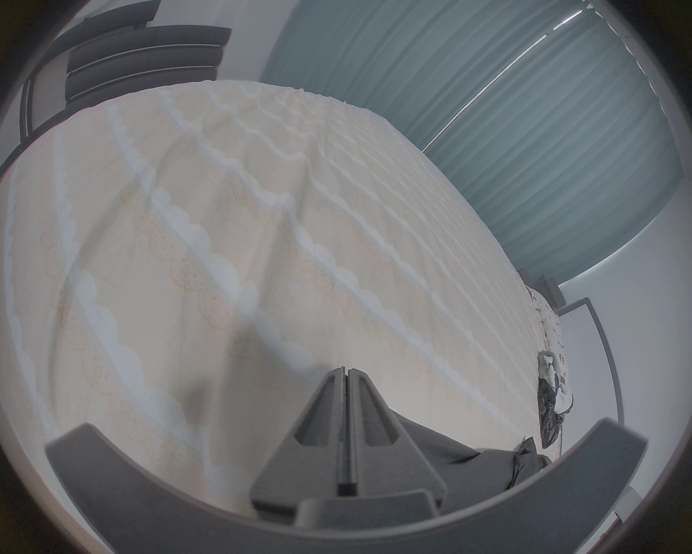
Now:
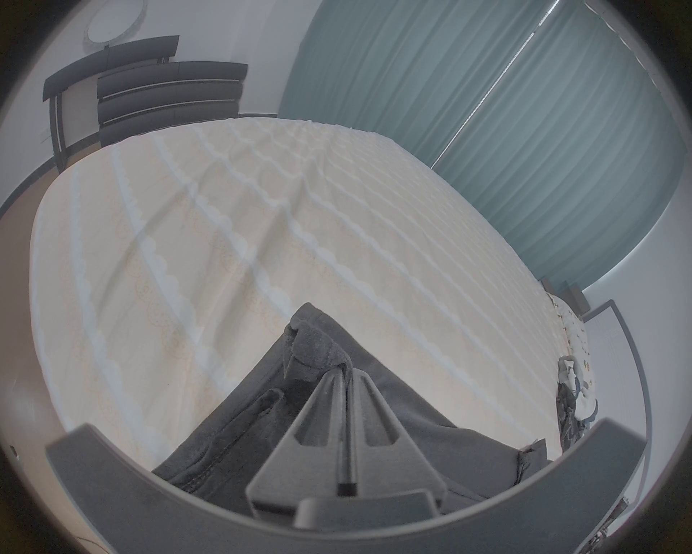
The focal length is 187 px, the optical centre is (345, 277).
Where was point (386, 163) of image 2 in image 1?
[385, 145]
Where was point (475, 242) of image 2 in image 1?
[472, 240]
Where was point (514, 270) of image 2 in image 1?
[502, 266]
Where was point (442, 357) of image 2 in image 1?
[462, 382]
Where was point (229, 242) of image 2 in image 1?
[208, 274]
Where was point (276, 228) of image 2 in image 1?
[280, 245]
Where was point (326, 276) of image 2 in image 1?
[352, 312]
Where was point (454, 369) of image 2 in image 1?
[471, 391]
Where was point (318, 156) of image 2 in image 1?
[318, 133]
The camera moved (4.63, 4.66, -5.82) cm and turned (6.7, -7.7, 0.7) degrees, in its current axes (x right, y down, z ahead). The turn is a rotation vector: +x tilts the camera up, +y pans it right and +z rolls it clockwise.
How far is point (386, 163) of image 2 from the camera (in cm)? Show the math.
Same point in image 1: (385, 145)
Lens distortion: too large to triangulate
Depth by eye ≈ 57.2 cm
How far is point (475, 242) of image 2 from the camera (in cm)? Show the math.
Same point in image 1: (472, 240)
Lens distortion: too large to triangulate
Depth by eye ≈ 51.6 cm
